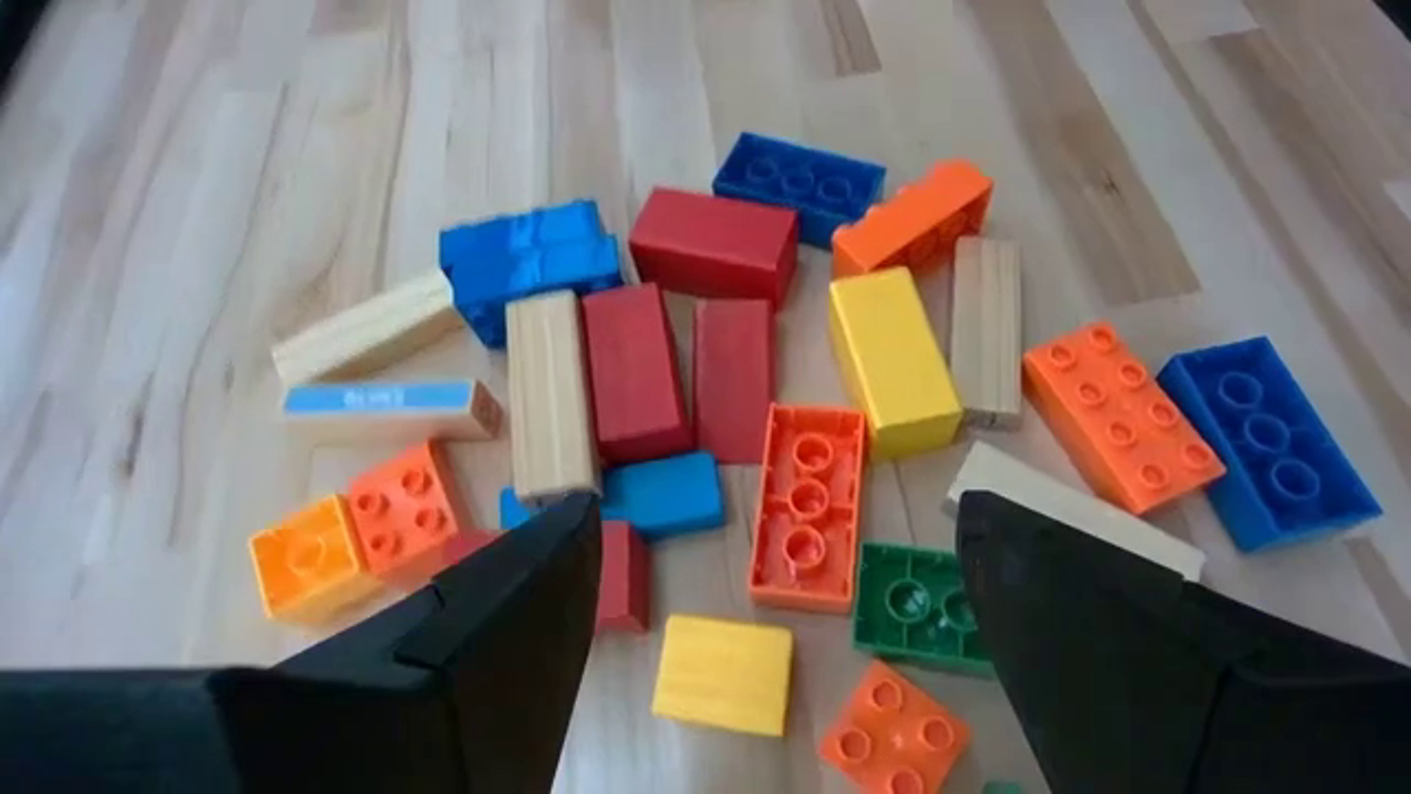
Question: Which way would a fan aimed from the blue block @ (1290, 495) at the green block @ (913, 618) push the air, left or right as seen by the camera?
A. right
B. left
Answer: B

Question: Which direction, left or right, would the small red block @ (733, 382) need to go to end up on the other side of the blue block @ (1290, 495) as seen by the camera?
A. right
B. left
Answer: A

Question: Tap the blue brick @ (664, 497) on its side nearest the green block @ (913, 618). Does it scoot left or right as the camera sees it?
A. left
B. right
Answer: A

